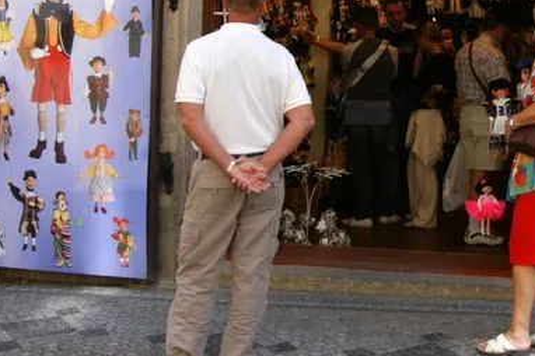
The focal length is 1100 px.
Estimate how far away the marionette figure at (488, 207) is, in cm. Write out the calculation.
Endpoints: (486, 177), (485, 245)
Actual span ≈ 40.0 cm
Span in pixels = √((486 - 485)² + (245 - 177)²) = 68 px
Distance = focal length × actual span / span in pixels = 1100 × 40.0 / 68 = 647.1 cm
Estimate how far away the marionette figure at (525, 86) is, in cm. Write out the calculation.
Endpoints: (525, 62), (524, 104)
Actual span ≈ 22.6 cm
Span in pixels = √((525 - 524)² + (104 - 62)²) = 42 px
Distance = focal length × actual span / span in pixels = 1100 × 22.6 / 42 = 591.9 cm
